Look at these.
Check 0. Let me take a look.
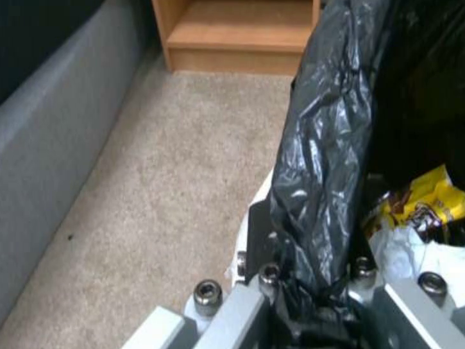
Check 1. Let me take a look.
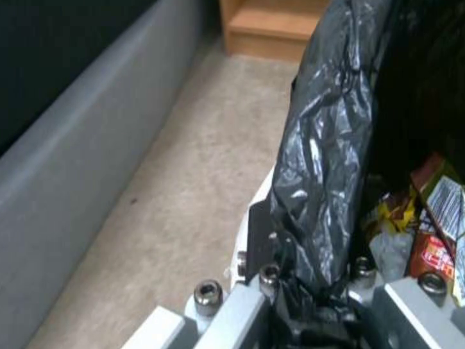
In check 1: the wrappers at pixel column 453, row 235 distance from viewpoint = 190 mm
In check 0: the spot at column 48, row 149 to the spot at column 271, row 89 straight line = 469 mm
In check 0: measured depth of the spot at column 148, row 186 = 632 mm
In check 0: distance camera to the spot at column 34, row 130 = 519 mm
